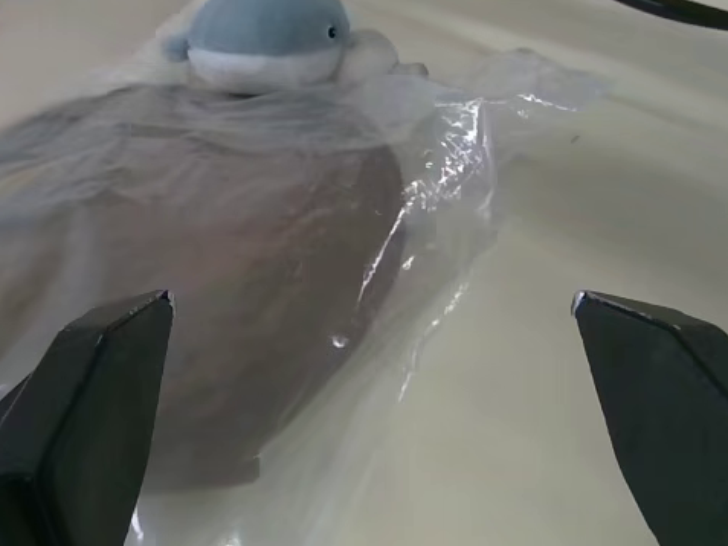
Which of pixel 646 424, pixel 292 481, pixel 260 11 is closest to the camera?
pixel 646 424

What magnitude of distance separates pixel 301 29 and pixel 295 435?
200 millimetres

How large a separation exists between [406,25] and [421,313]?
0.687 ft

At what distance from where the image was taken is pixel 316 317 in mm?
222

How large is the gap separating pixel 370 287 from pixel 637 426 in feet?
0.508

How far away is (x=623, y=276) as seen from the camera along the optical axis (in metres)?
0.257

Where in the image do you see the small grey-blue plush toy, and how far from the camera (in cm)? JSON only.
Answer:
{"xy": [261, 26], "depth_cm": 29.0}

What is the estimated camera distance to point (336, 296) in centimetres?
22.9

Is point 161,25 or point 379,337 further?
point 161,25

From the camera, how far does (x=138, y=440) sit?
81 mm

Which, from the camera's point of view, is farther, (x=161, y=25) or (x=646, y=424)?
(x=161, y=25)

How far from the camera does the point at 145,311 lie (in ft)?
0.286

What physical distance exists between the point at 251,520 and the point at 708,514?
141mm

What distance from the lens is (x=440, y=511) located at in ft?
0.626

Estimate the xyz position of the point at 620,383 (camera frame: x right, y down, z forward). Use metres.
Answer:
(0.038, 0.017, 0.091)

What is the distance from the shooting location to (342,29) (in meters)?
0.310

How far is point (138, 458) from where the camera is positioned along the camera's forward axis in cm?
8.1

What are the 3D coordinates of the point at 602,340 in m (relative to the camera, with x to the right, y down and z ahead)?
(0.037, 0.011, 0.096)
